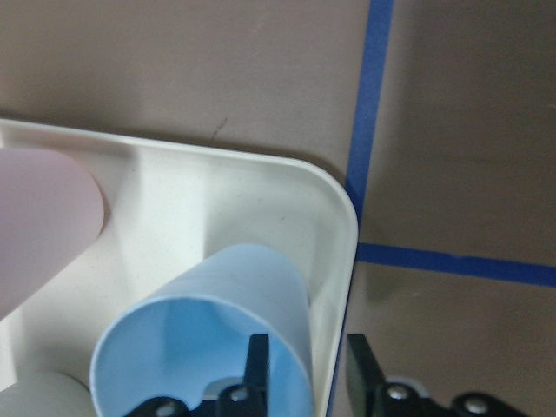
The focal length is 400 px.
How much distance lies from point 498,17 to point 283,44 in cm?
9.1

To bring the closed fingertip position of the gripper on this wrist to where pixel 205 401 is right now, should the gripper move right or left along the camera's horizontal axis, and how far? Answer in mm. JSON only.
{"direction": "left", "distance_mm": 34}

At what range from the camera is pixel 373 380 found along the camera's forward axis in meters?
0.122

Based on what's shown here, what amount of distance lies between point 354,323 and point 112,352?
0.118 metres

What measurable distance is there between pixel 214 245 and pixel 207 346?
49mm

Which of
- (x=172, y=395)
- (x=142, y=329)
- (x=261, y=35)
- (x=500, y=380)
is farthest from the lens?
(x=500, y=380)

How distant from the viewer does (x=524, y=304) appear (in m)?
0.193

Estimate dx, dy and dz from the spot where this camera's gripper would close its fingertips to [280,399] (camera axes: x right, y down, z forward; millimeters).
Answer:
(-12, 19, 2)

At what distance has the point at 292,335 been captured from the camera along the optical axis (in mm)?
138

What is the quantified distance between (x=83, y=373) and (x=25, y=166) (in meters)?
0.140

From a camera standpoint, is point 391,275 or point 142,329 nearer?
point 142,329

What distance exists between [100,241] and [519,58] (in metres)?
0.219

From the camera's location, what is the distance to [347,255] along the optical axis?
0.633ft

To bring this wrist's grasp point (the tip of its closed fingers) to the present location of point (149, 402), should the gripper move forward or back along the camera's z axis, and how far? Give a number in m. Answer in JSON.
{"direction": "back", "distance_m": 0.049}

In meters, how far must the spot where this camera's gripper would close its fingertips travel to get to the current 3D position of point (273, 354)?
0.032

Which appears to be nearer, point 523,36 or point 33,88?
point 523,36

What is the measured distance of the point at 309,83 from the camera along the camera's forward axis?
0.184m

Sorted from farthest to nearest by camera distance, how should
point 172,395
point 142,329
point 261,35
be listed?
point 261,35 → point 142,329 → point 172,395

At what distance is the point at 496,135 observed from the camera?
0.177 metres

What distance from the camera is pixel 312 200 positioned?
0.192 m

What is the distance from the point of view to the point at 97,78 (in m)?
0.198

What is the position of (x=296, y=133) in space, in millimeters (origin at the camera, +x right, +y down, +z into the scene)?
(7, -35, 190)

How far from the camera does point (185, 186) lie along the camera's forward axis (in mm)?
202

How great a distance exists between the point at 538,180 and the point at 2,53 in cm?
26.6

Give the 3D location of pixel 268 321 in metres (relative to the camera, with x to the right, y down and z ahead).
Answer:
(-0.004, 0.037, 0.133)

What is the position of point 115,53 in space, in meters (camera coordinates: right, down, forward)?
(-0.080, -0.075, 0.194)

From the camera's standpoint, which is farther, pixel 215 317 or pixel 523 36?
pixel 215 317
